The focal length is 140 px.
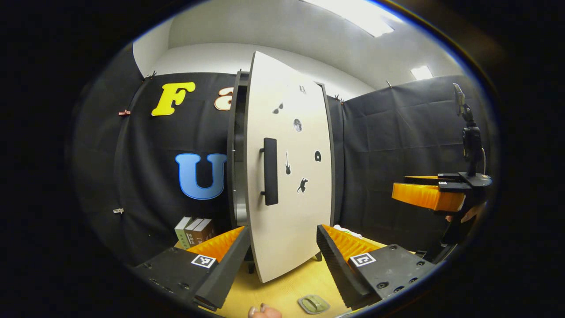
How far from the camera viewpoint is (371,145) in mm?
1000

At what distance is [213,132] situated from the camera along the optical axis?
834 mm

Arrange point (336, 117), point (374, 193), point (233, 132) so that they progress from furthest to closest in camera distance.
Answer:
point (336, 117), point (374, 193), point (233, 132)

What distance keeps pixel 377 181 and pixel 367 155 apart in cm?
26.9

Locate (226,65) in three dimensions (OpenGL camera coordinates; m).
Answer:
(-0.487, 0.961, -0.908)

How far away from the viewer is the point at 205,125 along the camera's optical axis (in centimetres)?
81.2

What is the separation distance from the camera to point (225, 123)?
34.42 inches

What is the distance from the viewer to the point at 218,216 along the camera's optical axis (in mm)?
789

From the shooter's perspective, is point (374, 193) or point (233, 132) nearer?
point (233, 132)

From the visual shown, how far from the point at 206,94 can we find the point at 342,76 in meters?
1.692

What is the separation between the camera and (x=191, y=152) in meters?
0.757

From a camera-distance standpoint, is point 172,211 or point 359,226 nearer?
point 172,211

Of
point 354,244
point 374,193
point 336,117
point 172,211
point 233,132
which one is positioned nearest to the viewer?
point 354,244

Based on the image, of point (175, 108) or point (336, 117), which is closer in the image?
point (175, 108)

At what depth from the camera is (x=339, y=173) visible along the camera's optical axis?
1.117m

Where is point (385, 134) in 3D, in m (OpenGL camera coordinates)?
(0.823, 0.236, -0.883)

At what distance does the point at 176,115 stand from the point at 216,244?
3.250ft

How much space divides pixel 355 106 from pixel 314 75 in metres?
0.593

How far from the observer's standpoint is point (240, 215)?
1.460 ft

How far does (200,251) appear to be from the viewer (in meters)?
0.078

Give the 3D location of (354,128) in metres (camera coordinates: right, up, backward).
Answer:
(0.687, 0.347, -1.173)

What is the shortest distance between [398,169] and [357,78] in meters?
1.791

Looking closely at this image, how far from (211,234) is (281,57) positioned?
176.1 cm
